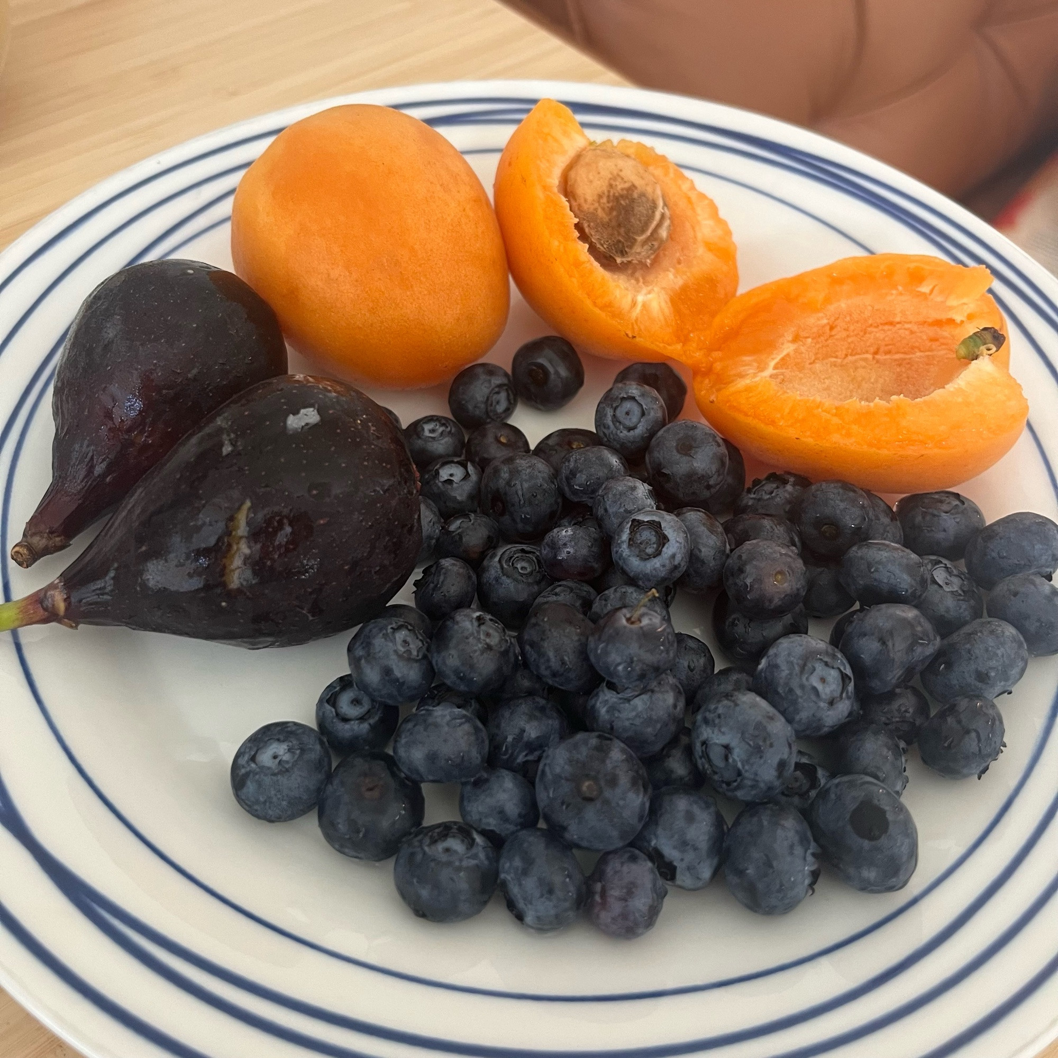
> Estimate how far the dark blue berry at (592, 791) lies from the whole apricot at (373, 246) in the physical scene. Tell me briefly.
About 9.7 cm.
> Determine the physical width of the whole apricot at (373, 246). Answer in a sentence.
That'd be about 5.0 cm.
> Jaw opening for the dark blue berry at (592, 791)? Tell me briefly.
About 1.7 cm.
